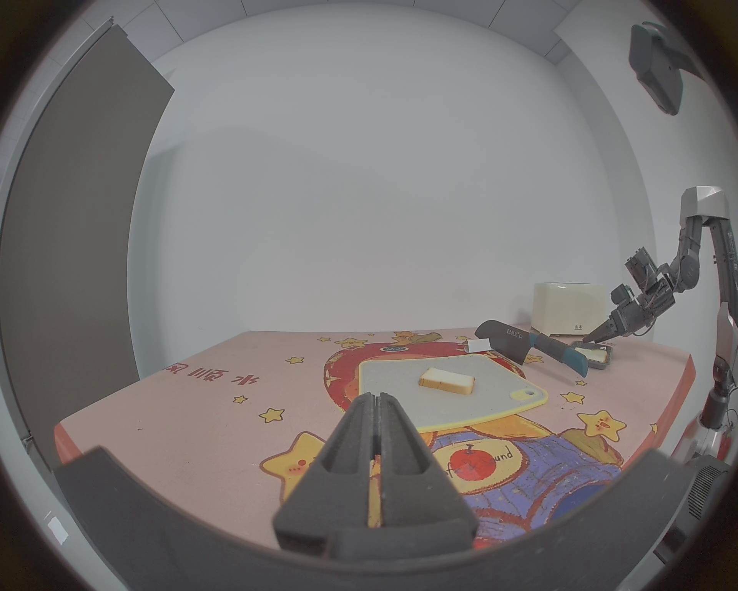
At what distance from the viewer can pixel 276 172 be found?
589 millimetres

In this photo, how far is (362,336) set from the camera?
58.1 centimetres

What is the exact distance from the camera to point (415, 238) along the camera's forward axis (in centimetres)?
63.7

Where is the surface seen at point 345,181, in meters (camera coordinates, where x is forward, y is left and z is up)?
(0.609, 0.087, 0.379)

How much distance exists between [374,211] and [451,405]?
580mm

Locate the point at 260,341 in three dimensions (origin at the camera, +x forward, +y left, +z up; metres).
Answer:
(0.501, 0.304, -0.123)

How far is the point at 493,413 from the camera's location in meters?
0.195

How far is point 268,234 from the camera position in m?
0.601

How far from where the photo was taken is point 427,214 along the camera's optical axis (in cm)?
63.6

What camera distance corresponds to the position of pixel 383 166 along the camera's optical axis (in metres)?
0.614

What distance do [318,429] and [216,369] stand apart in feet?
0.847

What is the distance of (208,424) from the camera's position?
0.163m

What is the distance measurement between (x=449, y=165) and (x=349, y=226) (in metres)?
0.439

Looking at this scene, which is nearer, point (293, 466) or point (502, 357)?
point (293, 466)

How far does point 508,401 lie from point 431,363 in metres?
0.167

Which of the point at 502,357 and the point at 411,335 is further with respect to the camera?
the point at 411,335

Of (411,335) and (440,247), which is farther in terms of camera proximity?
(440,247)
